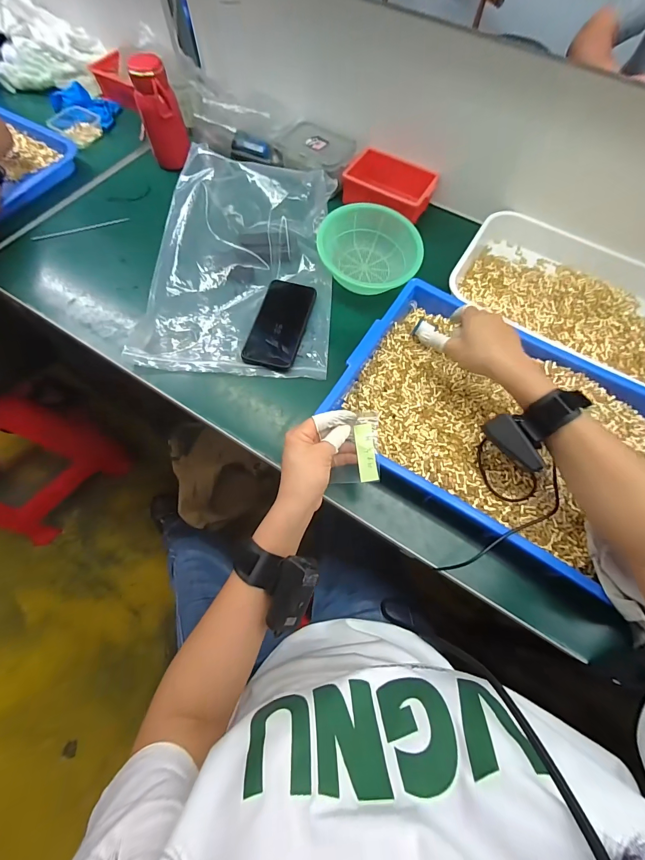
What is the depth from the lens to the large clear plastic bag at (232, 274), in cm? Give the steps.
Edge pixels: (199, 145), (199, 372)
Physical size across the view: about 34.2 cm
Size in pixels = 372 - 145 = 227 px
Focal length: about 340 px
Depth = focal length * physical size / size in pixels = 340 * 34.2 / 227 = 51.2 cm
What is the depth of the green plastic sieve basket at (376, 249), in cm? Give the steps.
Edge pixels: (316, 248), (423, 248)
Physical size across the view: about 17.3 cm
Size in pixels = 423 - 316 = 107 px
Depth = focal length * physical size / size in pixels = 340 * 17.3 / 107 = 55.0 cm
